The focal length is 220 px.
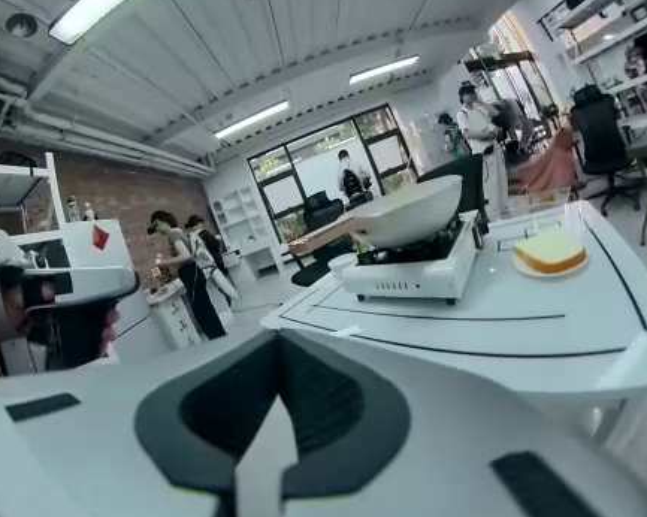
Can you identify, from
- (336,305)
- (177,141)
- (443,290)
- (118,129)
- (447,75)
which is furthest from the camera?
(447,75)

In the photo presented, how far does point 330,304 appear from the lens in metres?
0.591

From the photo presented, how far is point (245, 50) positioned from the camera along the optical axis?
1.656 metres

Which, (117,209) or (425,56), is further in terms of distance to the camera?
(425,56)

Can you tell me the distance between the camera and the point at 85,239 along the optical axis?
987 millimetres

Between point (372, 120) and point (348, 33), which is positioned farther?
point (372, 120)

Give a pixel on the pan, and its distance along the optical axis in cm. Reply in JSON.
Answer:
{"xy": [410, 212], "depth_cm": 39.9}

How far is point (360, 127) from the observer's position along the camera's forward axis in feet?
12.678

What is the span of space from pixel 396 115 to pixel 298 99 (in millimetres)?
1946

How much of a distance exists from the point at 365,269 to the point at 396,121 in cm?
444.7

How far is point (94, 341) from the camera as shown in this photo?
0.148 meters

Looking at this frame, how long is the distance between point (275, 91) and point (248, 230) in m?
2.481

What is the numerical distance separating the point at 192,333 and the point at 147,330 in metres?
0.598

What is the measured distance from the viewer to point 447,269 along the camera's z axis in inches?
14.73

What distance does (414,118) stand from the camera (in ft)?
12.495

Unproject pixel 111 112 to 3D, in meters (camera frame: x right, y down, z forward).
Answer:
(-2.282, -1.538, 1.445)

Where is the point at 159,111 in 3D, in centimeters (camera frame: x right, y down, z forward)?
(-197.9, -177.8, 191.4)

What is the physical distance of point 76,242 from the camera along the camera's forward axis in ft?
3.010
